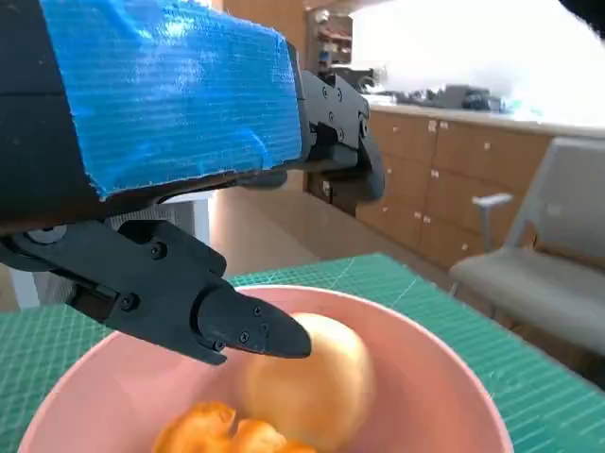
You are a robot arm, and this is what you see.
<question>Would you say point (423, 159) or point (315, 58) is farther from the camera?</question>
<answer>point (315, 58)</answer>
<question>How much larger is the depth of point (482, 139) than that of point (76, 311)? No need to be exact.</question>
<answer>1.3m</answer>
<question>camera to point (457, 201) distance pls
No need to be exact.</question>
<answer>1.8m</answer>
<question>Say whether point (490, 23) sits closer to the lens than point (95, 337) does. Answer yes or no.</question>
<answer>no</answer>
